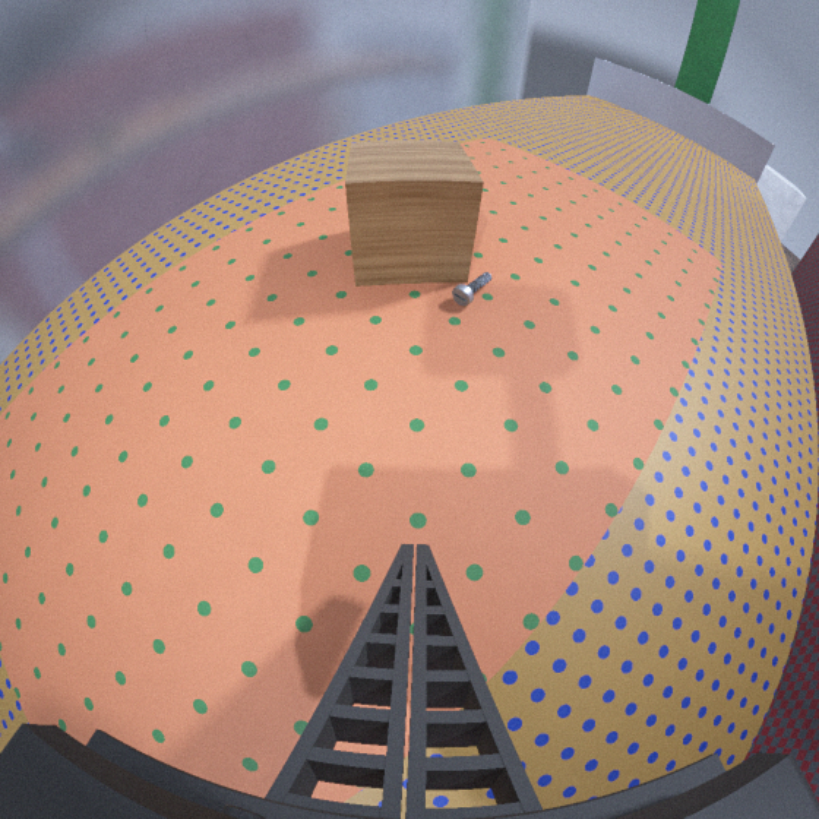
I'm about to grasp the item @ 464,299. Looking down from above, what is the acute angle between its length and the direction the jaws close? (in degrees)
50 degrees
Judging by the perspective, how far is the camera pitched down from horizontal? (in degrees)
59 degrees
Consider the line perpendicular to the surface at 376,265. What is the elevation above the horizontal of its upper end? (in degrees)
0 degrees
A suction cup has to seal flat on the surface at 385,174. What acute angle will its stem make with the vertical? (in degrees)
1 degree
